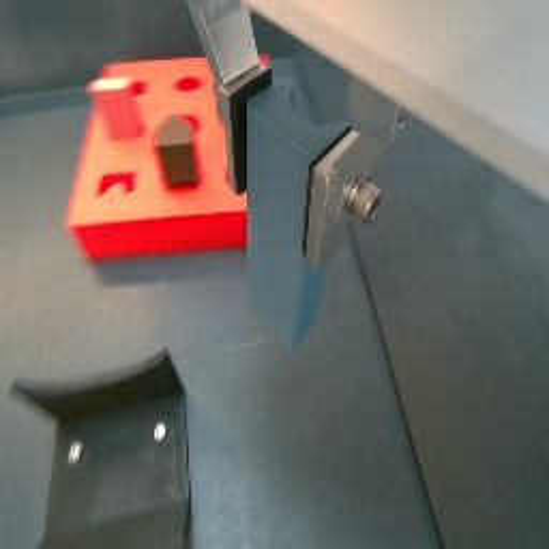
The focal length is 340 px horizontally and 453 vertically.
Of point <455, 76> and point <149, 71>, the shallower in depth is point <455, 76>.
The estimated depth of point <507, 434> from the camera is 0.254 metres.
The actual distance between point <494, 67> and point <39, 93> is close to 0.658 metres.
